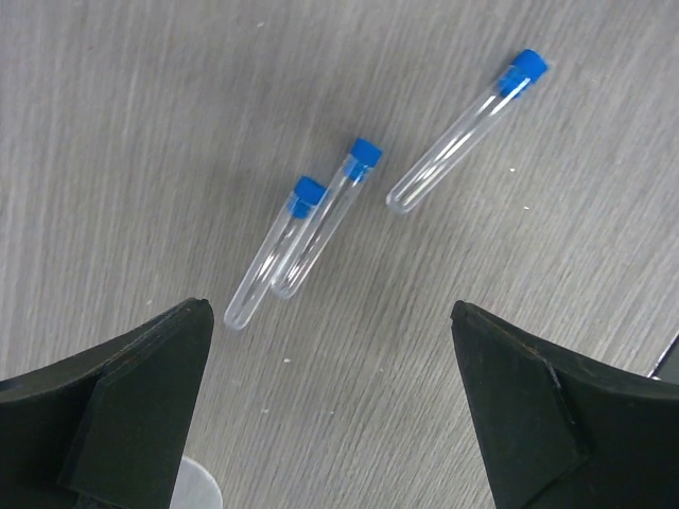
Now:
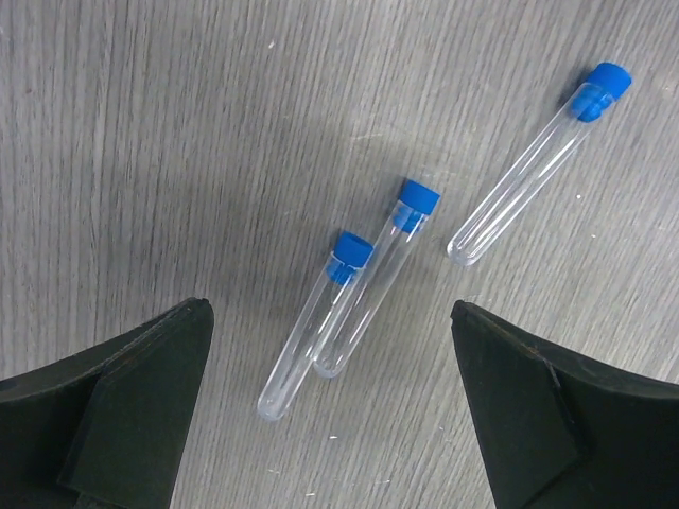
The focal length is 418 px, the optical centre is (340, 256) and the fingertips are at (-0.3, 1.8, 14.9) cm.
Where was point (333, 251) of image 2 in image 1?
[293, 191]
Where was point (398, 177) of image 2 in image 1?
[353, 135]
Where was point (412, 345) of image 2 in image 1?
[358, 286]
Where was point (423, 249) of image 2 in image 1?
[366, 196]
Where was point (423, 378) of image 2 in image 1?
[367, 319]
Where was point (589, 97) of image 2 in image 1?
[511, 77]
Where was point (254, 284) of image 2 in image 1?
[233, 212]
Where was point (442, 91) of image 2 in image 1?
[392, 69]
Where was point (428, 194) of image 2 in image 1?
[372, 150]
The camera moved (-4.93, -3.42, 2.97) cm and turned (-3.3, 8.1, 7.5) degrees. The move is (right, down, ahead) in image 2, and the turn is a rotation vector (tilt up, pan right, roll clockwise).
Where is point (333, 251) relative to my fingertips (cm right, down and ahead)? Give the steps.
Same point in image 1: (293, 191)
Lens distortion: small
Without the rotation = (293, 191) rotated by (3.3, -8.1, -7.5) degrees = (221, 175)
Parallax in x = 221 - 333 = -112 px
Pixels from centre = 221 - 340 = -119 px
Depth = (focal length * move right - pixels from centre * move ahead) / parallax = (418 * (-4.93) - (-119) * 2.97) / (-112) = (-2060.74 - (-353.43)) / (-112) = -1707.31 / (-112) = 15.2 cm
Right of the camera = (x - centre x) * depth / focal length = (333 - 340) * 15.2 / 418 = -0.3 cm
Down from the camera = (y - centre y) * depth / focal length = (251 - 256) * 15.2 / 418 = -0.2 cm
Offset = (right, down, depth) - fingertips = (-0.3, -0.2, 15.2) - (-0.3, 1.8, 14.9) = (0.0, -2.0, 0.3) cm
Between the fingers? no
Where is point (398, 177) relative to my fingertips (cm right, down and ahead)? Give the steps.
Same point in image 1: (353, 135)
Lens distortion: small
Without the rotation = (353, 135) rotated by (3.3, -8.1, -7.5) degrees = (276, 111)
Parallax in x = 276 - 398 = -122 px
Pixels from centre = 276 - 340 = -64 px
Depth = (focal length * move right - pixels from centre * move ahead) / parallax = (418 * (-4.93) - (-64) * 2.97) / (-122) = (-2060.74 - (-190.08)) / (-122) = -1870.66 / (-122) = 15.3 cm
Right of the camera = (x - centre x) * depth / focal length = (398 - 340) * 15.3 / 418 = 2.1 cm
Down from the camera = (y - centre y) * depth / focal length = (177 - 256) * 15.3 / 418 = -2.9 cm
Offset = (right, down, depth) - fingertips = (2.1, -2.9, 15.3) - (-0.3, 1.8, 14.9) = (2.4, -4.7, 0.4) cm
Between the fingers? no
